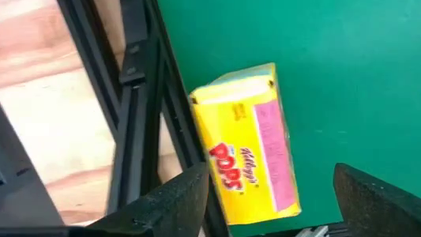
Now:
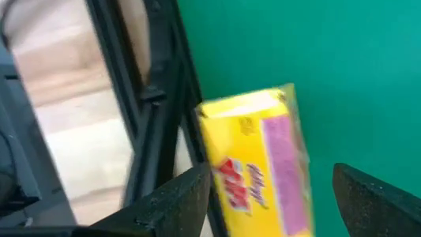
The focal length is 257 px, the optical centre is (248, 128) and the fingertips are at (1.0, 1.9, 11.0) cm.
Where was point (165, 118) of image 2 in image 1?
[146, 102]
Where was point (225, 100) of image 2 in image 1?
[216, 86]
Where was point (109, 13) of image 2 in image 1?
out of view
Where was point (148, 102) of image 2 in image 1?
[128, 86]
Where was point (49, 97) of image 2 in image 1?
[10, 79]
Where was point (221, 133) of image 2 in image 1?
[214, 120]
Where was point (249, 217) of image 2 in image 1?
[242, 195]
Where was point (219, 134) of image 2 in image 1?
[211, 121]
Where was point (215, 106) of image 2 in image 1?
[207, 92]
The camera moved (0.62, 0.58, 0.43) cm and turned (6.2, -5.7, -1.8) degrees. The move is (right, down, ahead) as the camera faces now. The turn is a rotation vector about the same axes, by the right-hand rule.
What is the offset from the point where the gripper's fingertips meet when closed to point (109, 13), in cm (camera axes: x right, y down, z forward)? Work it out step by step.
Match in image 1: out of view, so can't triangulate
Depth ~ 21.0 cm
Right of the camera ~ -11.5 cm
Down from the camera ~ -9.6 cm
Offset = (right, down, depth) - fingertips = (-11.5, -9.6, 21.0) - (1.0, 1.9, 11.0) = (-12.5, -11.5, 10.0) cm
Is that point where the fingertips would close? no
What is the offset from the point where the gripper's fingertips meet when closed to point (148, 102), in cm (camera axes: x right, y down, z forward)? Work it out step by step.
Match in image 1: (128, 86)
Lens distortion: small
With the camera's turn undone = (128, 86) rotated by (-6.2, 5.7, 1.8) degrees = (160, 112)
Shift in x = 160 - 148 = 12 px
Pixels from centre = 160 - 248 = -88 px
Depth = (focal length * move right - pixels from centre * move ahead) / shift = (257 * 0.62 - (-88) * 0.43) / 12 = (159.34 - (-37.84)) / 12 = 197.18 / 12 = 16.4 cm
Right of the camera = (x - centre x) * depth / focal length = (148 - 248) * 16.4 / 257 = -6.4 cm
Down from the camera = (y - centre y) * depth / focal length = (102 - 128) * 16.4 / 257 = -1.7 cm
Offset = (right, down, depth) - fingertips = (-6.4, -1.7, 16.4) - (1.0, 1.9, 11.0) = (-7.4, -3.6, 5.4) cm
Is that point where the fingertips would close? no
